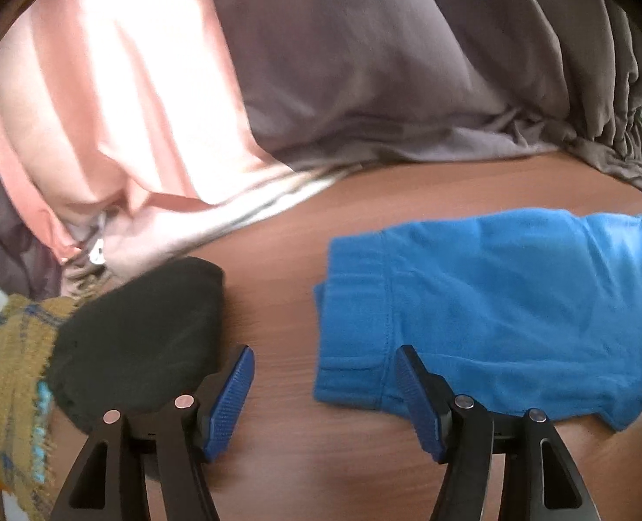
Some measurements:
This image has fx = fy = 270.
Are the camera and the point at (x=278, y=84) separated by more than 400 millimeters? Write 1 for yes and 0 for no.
0
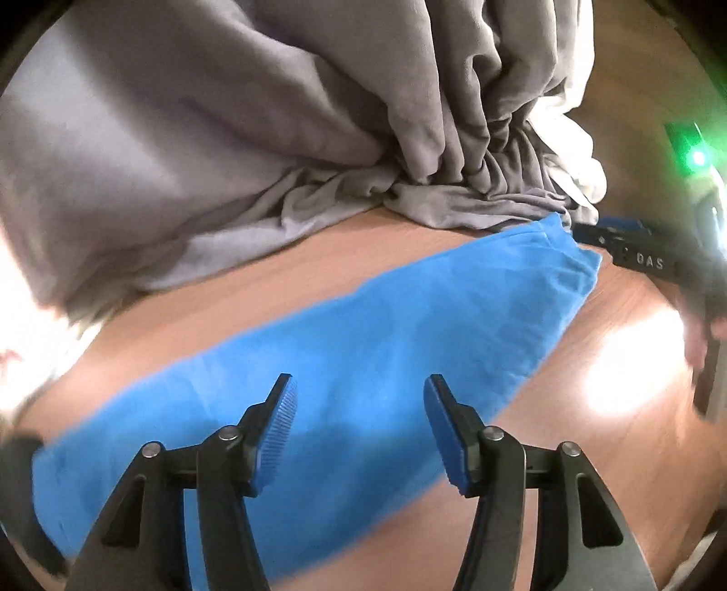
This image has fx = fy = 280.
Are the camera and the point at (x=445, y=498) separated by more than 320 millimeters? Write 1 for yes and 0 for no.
0
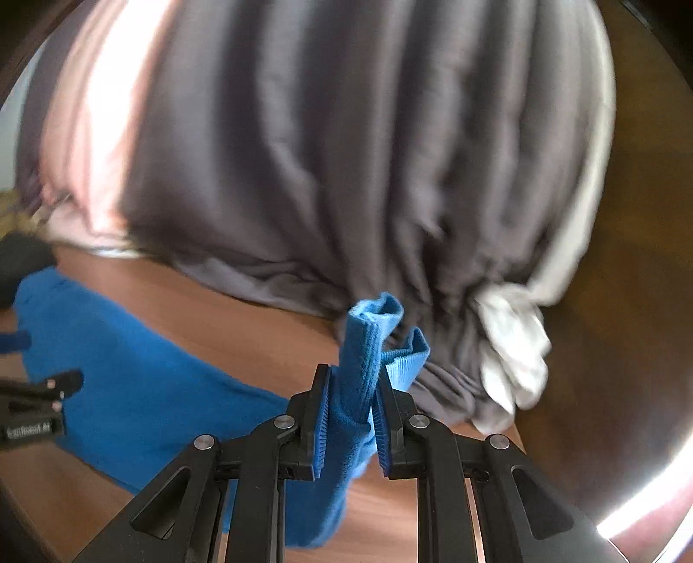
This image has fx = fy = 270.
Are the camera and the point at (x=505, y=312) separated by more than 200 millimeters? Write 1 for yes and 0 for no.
1
